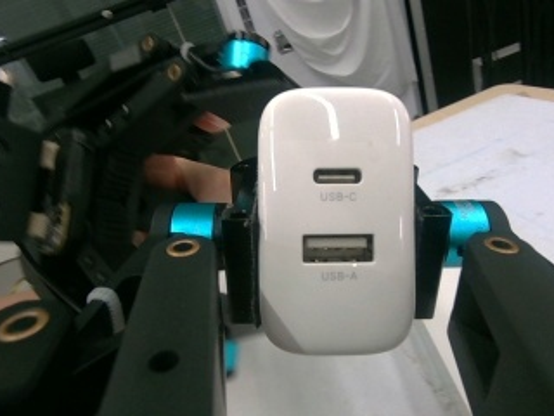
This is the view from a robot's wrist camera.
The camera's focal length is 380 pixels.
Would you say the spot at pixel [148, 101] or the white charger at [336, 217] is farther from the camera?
The spot at pixel [148, 101], by depth.

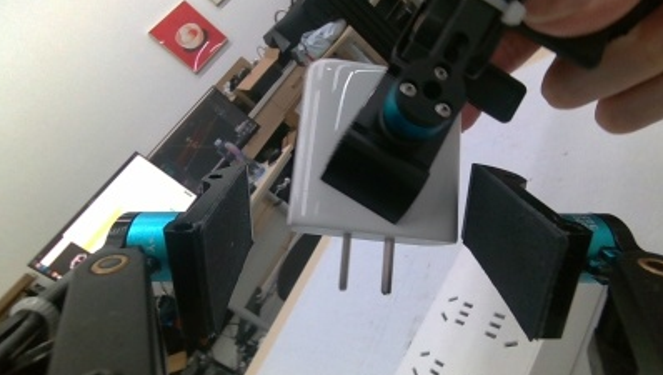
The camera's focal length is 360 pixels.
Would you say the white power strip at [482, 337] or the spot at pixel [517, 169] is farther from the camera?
The spot at pixel [517, 169], by depth.

